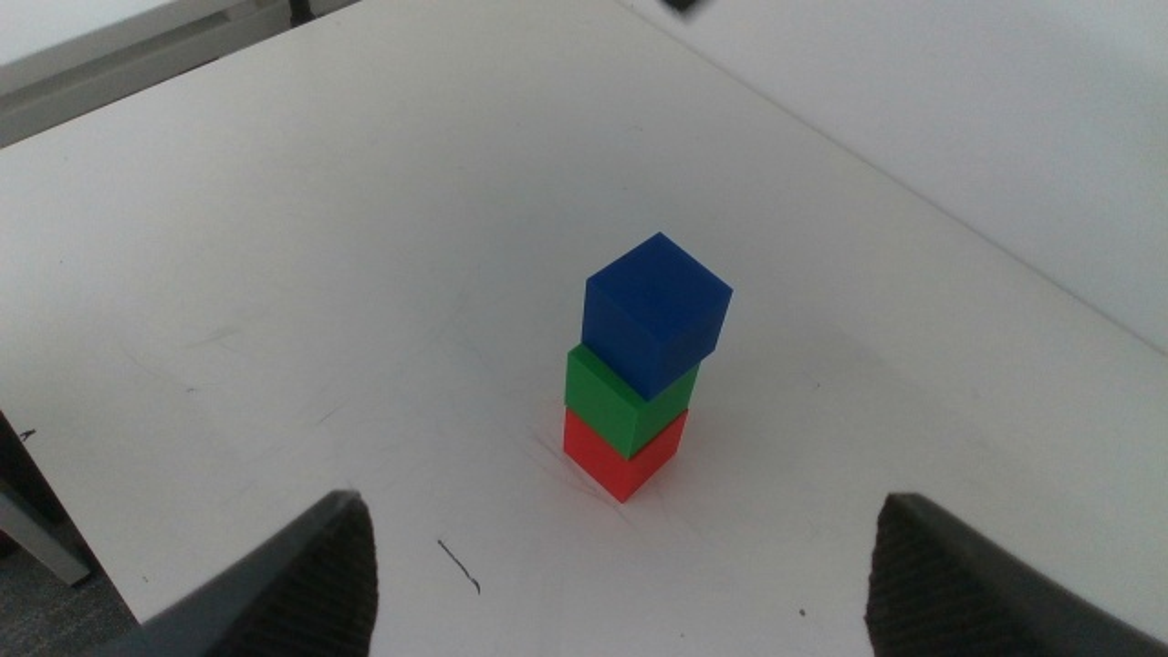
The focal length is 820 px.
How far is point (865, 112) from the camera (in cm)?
67.8
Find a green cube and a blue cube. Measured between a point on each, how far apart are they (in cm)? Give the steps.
Green cube: pixel (626, 418), depth ≈ 41.6 cm
Blue cube: pixel (654, 294), depth ≈ 38.3 cm
Offset in the image plane ≈ 6.2 cm
Depth offset = 41.6 − 38.3 = 3.3 cm
Total distance = √(offset in the image plane² + depth offset²) = √(6.2² + 3.3²) = 7.0 cm
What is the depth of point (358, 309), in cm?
55.4
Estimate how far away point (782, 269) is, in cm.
59.3
